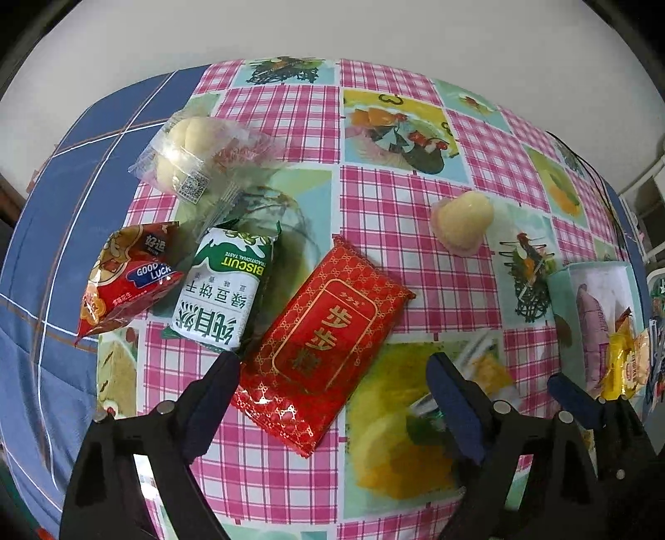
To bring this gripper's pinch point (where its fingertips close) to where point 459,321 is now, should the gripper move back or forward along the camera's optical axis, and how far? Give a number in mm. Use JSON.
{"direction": "forward", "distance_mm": 24}

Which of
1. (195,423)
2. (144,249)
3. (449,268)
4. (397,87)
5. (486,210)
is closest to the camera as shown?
(195,423)

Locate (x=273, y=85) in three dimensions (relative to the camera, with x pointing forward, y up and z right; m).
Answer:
(0.206, 0.213, -0.062)

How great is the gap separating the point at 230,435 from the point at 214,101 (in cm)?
29.6

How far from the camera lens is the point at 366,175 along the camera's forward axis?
17.9 centimetres

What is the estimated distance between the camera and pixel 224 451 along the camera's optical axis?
4.52 inches

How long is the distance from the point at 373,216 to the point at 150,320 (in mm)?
164

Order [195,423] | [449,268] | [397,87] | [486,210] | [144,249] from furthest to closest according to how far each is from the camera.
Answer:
[397,87] → [449,268] → [486,210] → [144,249] → [195,423]

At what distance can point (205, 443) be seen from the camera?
66mm

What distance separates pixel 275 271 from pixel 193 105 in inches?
8.69

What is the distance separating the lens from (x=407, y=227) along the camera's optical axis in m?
0.171

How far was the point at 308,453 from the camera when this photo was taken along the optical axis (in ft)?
0.381

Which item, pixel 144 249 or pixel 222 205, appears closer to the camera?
pixel 144 249

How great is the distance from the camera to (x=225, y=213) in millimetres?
157

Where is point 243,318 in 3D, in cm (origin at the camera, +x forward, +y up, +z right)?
(11.6, -1.6, -4.2)

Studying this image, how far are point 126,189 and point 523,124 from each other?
520mm

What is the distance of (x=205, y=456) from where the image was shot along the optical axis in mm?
112

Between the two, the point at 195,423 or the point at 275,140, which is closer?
the point at 195,423

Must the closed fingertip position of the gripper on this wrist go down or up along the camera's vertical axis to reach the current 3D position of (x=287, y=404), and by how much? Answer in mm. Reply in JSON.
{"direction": "down", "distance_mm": 26}

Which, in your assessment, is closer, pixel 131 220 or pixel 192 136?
pixel 192 136

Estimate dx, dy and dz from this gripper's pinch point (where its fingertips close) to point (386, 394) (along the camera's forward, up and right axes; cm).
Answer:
(0.5, -2.8, 3.2)

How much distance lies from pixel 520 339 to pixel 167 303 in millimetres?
253

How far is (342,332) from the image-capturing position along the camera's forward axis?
0.132m

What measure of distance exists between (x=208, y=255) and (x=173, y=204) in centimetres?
7.8

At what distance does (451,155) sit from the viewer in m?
0.199

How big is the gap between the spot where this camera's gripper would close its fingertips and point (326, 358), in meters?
0.005

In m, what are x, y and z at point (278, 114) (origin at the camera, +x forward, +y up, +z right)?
(0.191, 0.156, -0.048)
